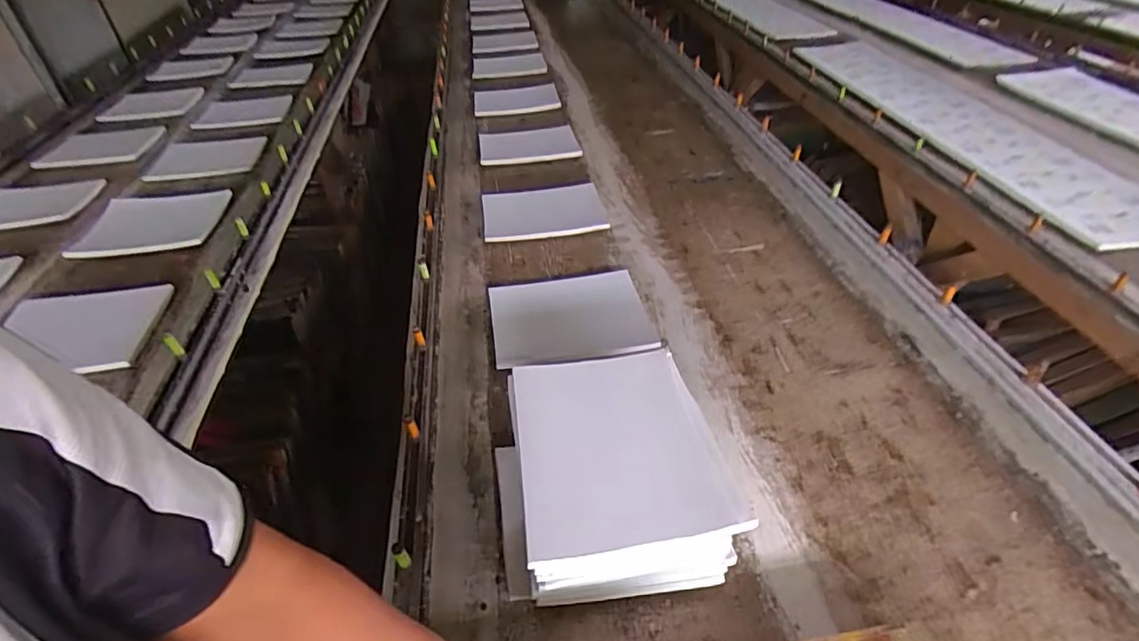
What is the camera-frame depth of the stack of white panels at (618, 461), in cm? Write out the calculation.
Edges: (632, 353), (661, 591)
Actual size across the view ≈ 30.2 cm
Apparent size = √((661 − 632)² + (591 − 353)²) = 240 px
Focal length ≈ 560 px
Distance from the camera = focal length × actual size / apparent size = 560 × 30.2 / 240 = 70.5 cm
